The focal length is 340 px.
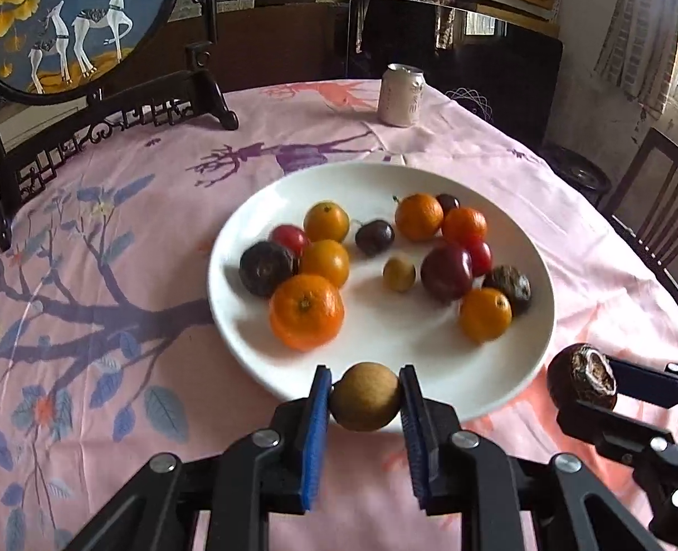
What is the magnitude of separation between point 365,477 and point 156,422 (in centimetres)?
13.0

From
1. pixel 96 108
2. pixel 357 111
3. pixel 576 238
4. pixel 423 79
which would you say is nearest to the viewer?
pixel 576 238

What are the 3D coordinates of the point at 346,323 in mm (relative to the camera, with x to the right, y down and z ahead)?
(5, 32, 229)

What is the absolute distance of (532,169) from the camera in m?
0.400

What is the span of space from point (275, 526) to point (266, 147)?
39.3 centimetres

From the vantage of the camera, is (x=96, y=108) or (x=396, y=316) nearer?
(x=396, y=316)

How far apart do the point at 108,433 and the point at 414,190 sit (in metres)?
0.324

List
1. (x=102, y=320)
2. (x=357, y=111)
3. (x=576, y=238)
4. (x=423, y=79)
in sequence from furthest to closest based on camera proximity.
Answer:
(x=357, y=111) → (x=423, y=79) → (x=576, y=238) → (x=102, y=320)

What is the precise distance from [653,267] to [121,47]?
3.620 ft

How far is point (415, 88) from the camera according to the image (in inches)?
16.90

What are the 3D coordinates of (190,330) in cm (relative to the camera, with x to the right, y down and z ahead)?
(-10.4, 3.8, 22.2)

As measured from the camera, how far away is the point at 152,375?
0.198 metres

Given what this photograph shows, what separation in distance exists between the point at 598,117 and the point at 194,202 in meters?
1.593

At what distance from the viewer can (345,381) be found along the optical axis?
0.358ft

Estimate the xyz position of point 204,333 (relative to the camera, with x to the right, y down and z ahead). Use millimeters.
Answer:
(-93, 39, 221)

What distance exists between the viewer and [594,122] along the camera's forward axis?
3.576 ft

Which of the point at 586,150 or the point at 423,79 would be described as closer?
the point at 423,79

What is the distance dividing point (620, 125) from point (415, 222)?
1.431 metres

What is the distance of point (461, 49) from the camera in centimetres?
100.3

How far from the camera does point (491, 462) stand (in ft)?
0.211

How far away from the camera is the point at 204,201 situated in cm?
31.2

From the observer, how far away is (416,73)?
0.423 meters

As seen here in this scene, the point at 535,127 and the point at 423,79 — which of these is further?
the point at 535,127
